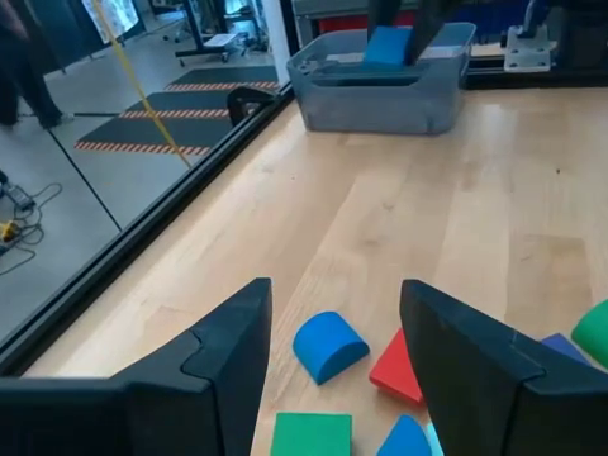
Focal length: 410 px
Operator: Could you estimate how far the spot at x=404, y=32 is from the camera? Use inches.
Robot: The spot at x=404, y=32 sits about 12.9 in away.
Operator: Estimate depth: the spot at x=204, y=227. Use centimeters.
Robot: 38.9 cm, roughly.
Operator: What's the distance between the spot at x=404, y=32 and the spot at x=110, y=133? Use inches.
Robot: About 127.7 in apart.
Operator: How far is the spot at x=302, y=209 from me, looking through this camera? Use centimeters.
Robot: Depth: 38.4 cm.
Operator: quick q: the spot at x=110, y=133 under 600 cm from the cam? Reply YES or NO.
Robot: YES
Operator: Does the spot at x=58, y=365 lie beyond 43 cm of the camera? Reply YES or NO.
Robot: NO
